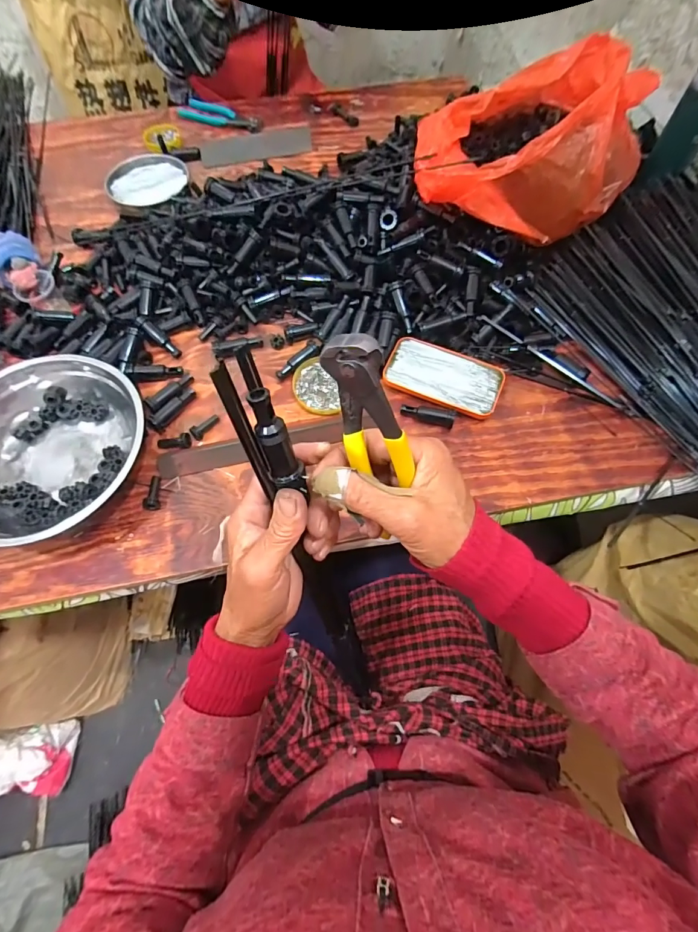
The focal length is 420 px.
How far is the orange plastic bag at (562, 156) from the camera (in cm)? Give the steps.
Edge pixels: (418, 195), (660, 78)
Physical size parallel to the image plane ≈ 36.3 cm
Size in the image = √((660 - 418)² + (195 - 78)²) = 269 px
Distance = focal length · physical size / size in the image = 420 · 36.3 / 269 = 56.7 cm
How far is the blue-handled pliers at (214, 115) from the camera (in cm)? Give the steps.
Edge pixels: (178, 106), (261, 128)
Physical size parallel to the image plane ≈ 16.1 cm
Size in the image = √((261 - 178)² + (128 - 106)²) = 86 px
Distance = focal length · physical size / size in the image = 420 · 16.1 / 86 = 78.6 cm
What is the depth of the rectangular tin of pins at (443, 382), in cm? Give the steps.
Edge pixels: (388, 357), (499, 397)
Physical size parallel to the image plane ≈ 15.0 cm
Size in the image = √((499 - 388)² + (397 - 357)²) = 118 px
Distance = focal length · physical size / size in the image = 420 · 15.0 / 118 = 53.4 cm
